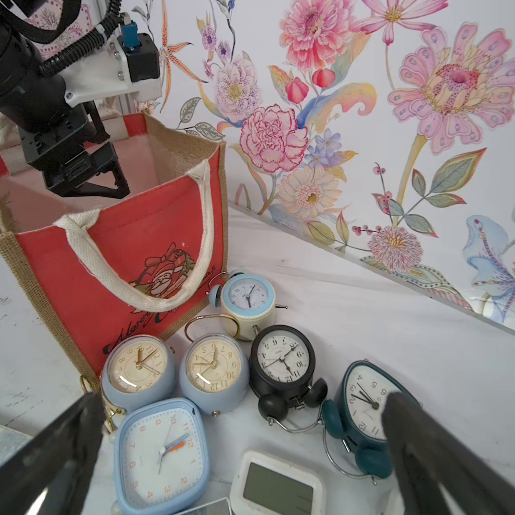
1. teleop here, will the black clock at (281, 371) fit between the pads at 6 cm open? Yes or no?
no
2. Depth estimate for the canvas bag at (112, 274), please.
I'd say 27 cm.
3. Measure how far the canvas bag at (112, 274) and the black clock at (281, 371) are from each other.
I get 22 cm.
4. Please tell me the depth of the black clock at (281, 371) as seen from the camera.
36 cm.
